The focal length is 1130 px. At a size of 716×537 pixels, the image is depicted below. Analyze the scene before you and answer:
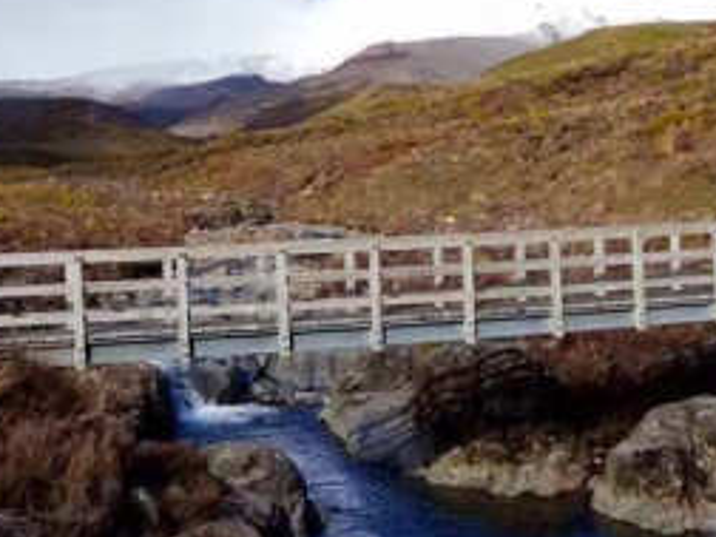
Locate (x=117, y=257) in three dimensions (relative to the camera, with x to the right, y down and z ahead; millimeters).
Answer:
(-3719, -220, 17835)

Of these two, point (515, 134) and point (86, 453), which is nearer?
point (86, 453)

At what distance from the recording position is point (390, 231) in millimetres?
45991

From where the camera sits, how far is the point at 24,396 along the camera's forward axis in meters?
14.5

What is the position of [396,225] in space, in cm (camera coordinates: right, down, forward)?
(162, -184, 4680)

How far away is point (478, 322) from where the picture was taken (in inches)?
761

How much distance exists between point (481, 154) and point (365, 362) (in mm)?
31177

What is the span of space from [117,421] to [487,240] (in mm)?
7789

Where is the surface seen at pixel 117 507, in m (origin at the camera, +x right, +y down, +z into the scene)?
(-2.61, 2.56, 12.92)

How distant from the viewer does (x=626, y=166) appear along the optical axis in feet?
141

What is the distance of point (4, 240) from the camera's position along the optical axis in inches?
1341

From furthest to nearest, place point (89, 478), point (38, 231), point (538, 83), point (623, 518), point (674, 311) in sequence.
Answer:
point (538, 83) → point (38, 231) → point (674, 311) → point (623, 518) → point (89, 478)

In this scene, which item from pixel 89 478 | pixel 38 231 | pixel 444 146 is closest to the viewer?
pixel 89 478

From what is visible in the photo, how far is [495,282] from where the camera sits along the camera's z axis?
31071 millimetres

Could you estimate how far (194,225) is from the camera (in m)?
48.9

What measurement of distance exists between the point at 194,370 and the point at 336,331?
7.63 m

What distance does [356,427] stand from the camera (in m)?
21.5

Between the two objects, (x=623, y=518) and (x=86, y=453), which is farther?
(x=623, y=518)

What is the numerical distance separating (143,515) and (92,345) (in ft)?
17.8

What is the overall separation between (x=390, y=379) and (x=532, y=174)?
26.5 m

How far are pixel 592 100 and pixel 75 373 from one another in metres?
50.3

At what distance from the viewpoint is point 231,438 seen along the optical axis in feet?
72.3

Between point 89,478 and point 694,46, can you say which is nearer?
point 89,478
